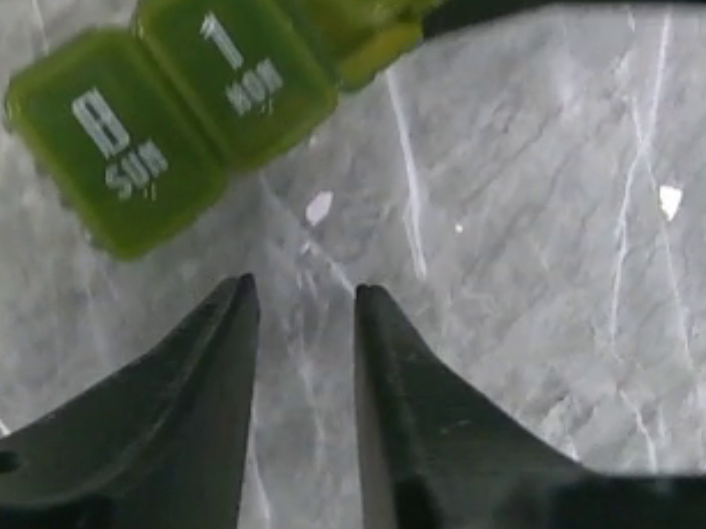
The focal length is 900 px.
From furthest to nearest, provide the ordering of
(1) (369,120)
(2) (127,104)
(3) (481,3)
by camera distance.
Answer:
(1) (369,120)
(2) (127,104)
(3) (481,3)

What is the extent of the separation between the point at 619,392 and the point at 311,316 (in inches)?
3.71

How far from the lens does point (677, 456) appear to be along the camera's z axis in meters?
0.262

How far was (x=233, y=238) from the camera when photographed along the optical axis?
20.5cm

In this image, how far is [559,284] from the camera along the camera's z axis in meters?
0.242

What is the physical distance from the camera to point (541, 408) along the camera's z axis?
242 millimetres

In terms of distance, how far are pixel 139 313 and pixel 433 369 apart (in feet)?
0.353

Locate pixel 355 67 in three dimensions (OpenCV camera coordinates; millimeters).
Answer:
(0, -41, 183)

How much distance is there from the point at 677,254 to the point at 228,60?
14.6cm

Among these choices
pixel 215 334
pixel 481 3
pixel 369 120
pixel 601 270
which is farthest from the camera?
pixel 601 270

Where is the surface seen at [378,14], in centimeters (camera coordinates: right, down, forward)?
(0.5, -4.6, 16.3)

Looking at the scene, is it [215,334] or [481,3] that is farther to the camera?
[481,3]

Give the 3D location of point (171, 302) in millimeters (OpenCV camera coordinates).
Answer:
(-40, 8, 201)

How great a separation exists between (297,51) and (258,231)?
0.147ft

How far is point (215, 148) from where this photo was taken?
7.00 inches

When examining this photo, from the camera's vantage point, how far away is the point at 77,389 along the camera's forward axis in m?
0.194

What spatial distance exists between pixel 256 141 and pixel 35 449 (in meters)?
0.109

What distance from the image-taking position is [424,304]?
22.6 centimetres

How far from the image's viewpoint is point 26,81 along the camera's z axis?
0.536 ft

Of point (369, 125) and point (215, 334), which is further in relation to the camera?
point (369, 125)

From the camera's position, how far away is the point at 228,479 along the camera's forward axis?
10.1 cm

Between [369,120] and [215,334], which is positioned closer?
[215,334]
